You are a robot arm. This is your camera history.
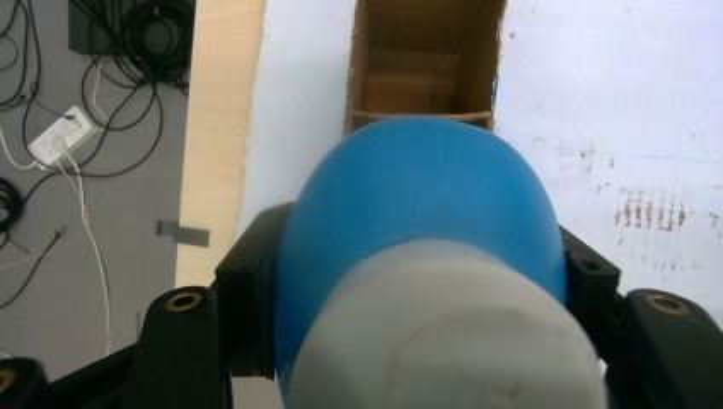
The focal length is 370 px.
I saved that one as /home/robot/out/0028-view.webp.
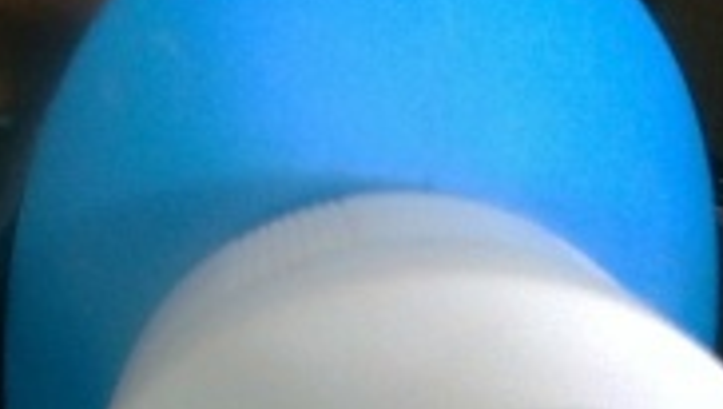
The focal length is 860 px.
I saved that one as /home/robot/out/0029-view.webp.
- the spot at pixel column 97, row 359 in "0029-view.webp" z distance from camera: 2.5 in
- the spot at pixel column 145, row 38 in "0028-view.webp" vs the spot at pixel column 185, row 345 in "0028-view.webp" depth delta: 34.8 in
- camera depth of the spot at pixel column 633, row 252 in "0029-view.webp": 2.7 in
